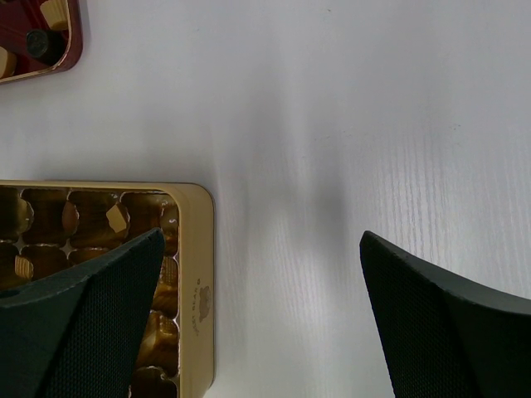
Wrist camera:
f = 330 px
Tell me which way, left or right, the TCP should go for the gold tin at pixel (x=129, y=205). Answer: From what I can see, left.
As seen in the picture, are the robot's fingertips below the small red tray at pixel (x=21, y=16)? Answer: Yes.
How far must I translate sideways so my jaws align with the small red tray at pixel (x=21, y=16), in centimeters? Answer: Maybe 21.5cm left.
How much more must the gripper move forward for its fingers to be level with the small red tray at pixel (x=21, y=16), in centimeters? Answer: 22.3cm forward.
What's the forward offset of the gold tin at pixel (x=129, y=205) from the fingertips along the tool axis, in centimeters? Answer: Looks like 6.1cm.
